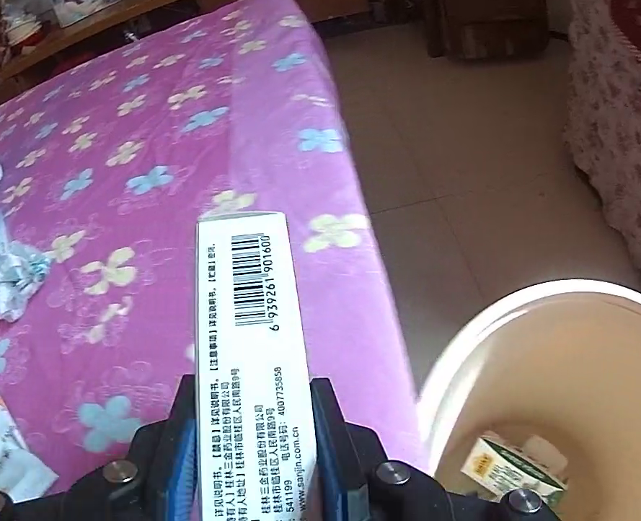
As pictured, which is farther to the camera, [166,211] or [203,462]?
[166,211]

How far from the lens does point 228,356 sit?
0.103 m

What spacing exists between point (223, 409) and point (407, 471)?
0.043 meters

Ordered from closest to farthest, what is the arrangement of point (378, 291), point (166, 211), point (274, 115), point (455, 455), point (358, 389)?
1. point (358, 389)
2. point (378, 291)
3. point (166, 211)
4. point (274, 115)
5. point (455, 455)

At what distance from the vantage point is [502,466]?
0.400m

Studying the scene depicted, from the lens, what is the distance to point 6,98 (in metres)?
1.193

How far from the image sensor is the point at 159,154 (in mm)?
373

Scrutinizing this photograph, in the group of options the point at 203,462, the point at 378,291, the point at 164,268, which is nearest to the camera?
the point at 203,462

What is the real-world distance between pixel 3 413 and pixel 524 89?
1326 millimetres

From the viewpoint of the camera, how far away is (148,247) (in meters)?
0.293

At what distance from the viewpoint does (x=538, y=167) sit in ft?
2.950

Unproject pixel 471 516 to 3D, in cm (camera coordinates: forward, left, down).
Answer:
(7.1, -3.1, 4.8)

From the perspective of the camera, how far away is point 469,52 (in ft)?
3.933

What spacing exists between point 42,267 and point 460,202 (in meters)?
0.783

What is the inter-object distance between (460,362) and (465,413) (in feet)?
0.428

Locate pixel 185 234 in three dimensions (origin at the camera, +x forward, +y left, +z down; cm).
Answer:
(29.4, 9.2, -1.8)

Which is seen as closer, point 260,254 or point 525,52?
point 260,254

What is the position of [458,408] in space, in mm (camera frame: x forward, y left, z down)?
(355, -122, 124)

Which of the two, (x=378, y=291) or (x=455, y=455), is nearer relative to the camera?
(x=378, y=291)

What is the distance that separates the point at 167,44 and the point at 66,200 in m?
0.369

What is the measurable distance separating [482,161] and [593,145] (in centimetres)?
27.3

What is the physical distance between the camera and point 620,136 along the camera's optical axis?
62.2 centimetres

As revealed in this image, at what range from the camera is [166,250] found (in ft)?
0.941
